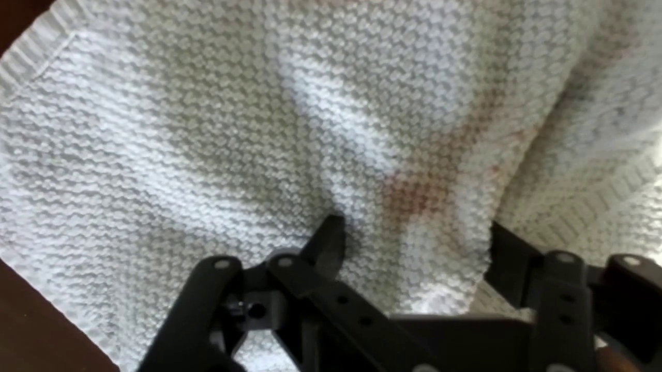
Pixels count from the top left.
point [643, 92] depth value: 13.2 centimetres
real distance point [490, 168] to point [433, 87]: 3.6 centimetres
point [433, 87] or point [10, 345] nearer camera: Point [433, 87]
